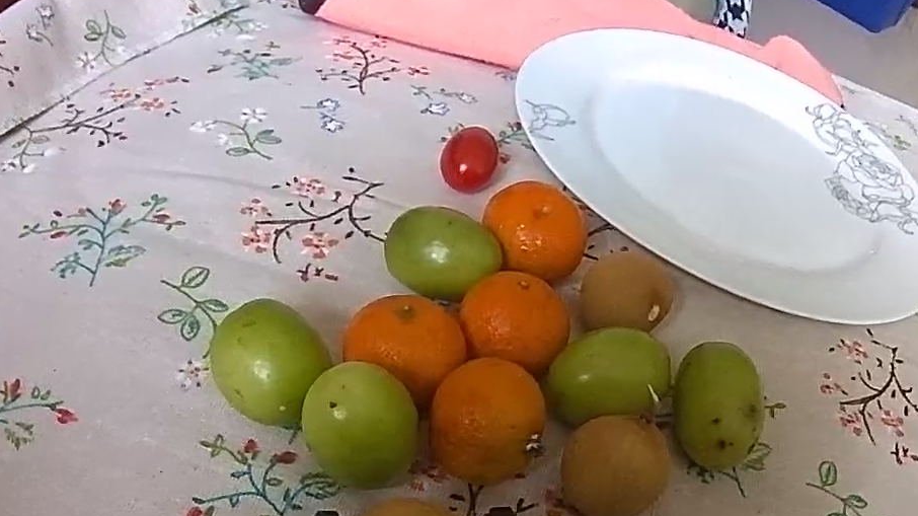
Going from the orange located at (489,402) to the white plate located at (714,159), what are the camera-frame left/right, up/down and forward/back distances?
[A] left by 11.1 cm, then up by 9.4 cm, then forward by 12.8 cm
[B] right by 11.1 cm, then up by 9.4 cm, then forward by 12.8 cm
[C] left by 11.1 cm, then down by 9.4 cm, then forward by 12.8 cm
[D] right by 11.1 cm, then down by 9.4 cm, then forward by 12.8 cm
B
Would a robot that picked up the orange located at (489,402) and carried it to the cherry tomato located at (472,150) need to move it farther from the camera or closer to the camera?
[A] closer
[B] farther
B
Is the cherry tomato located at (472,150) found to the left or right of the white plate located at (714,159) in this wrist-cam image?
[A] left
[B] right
A
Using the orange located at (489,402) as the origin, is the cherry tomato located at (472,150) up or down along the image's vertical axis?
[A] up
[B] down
A
